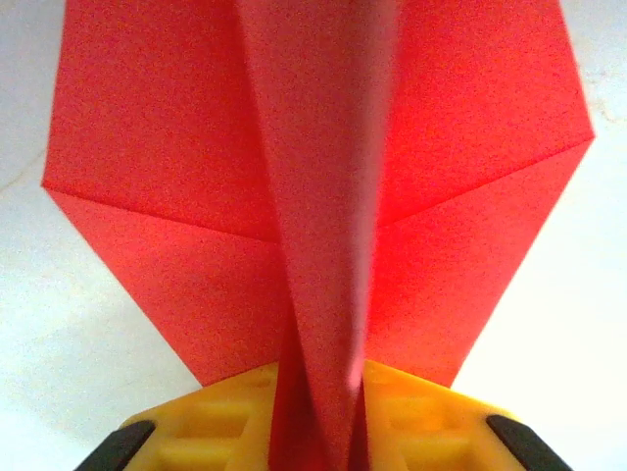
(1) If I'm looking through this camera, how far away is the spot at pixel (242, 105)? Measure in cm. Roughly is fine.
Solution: 8 cm
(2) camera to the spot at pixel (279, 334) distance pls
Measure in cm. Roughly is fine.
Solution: 9 cm
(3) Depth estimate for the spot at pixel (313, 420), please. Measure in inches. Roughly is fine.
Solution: 3 in
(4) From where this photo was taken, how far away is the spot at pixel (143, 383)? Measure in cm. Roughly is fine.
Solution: 9 cm
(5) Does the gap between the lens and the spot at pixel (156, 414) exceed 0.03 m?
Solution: yes
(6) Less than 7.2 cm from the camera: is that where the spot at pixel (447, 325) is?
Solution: no
